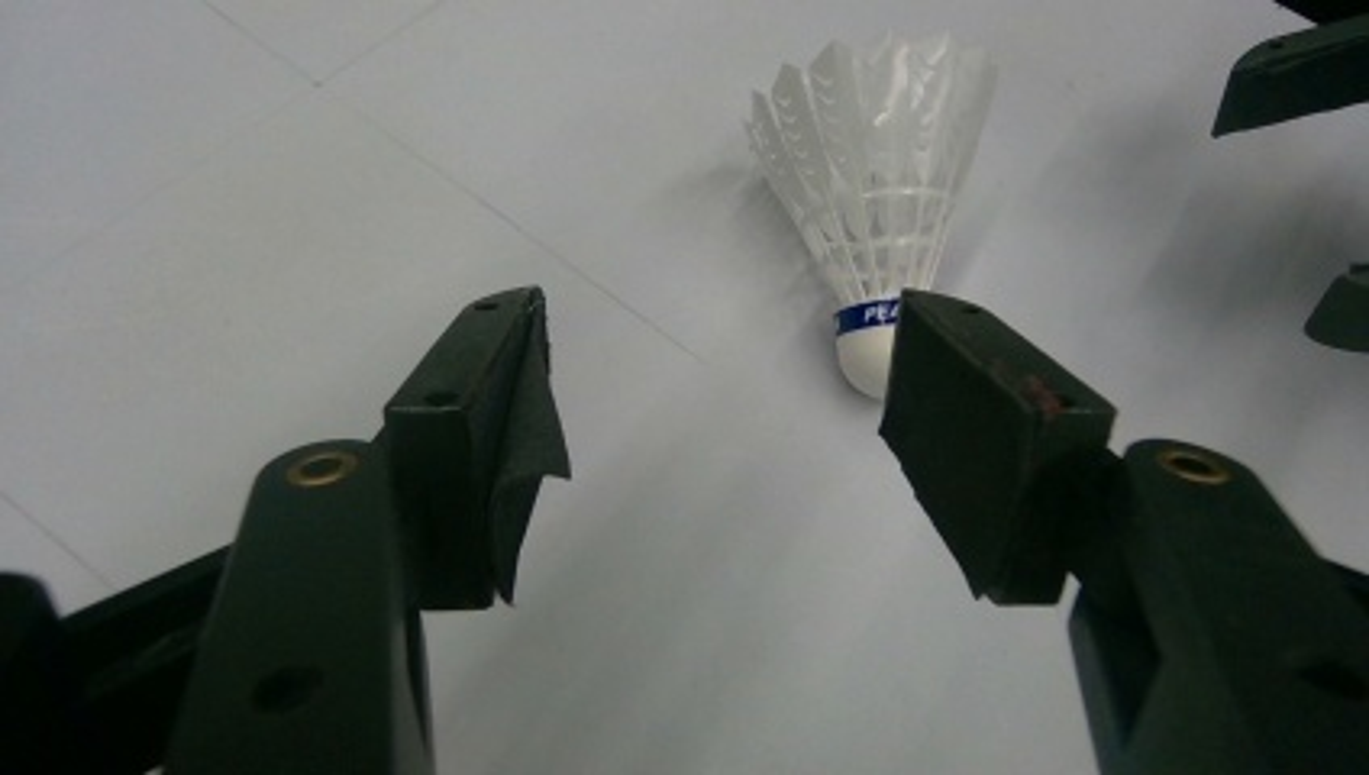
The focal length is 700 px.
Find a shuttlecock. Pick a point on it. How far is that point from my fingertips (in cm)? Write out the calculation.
Where the fingertips would meet: at (716, 358), depth ~ 10.8 cm
Shuttlecock: at (876, 179), depth ~ 16.2 cm
Ahead = object depth - fingertip depth = 16.2 - 10.8 = 5.4 cm
Right of the fingertips ~ 3.9 cm
Down from the fingertips ~ -4.4 cm
Straight-line distance = sqrt(ahead**2 + right**2 + down**2) = sqrt(5.4**2 + 3.9**2 + (-4.4)**2) = 8.0 cm
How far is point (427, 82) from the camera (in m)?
0.205
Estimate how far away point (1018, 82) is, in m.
0.242
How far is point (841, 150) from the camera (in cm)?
16.2
